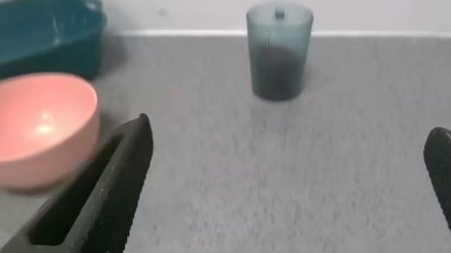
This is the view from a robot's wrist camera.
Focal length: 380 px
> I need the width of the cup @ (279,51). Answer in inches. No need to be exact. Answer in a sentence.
The estimated width of the cup @ (279,51) is 3 in.
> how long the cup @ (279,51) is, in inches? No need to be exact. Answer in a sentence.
The physical length of the cup @ (279,51) comes to roughly 5 in.
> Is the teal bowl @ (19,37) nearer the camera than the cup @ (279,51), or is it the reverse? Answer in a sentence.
Of the cup @ (279,51) and the teal bowl @ (19,37), the one nearer the lens is the cup.
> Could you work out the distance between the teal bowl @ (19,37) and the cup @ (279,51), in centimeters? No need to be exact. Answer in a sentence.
Taking depth into account, the teal bowl @ (19,37) and the cup @ (279,51) are 43 cm apart.
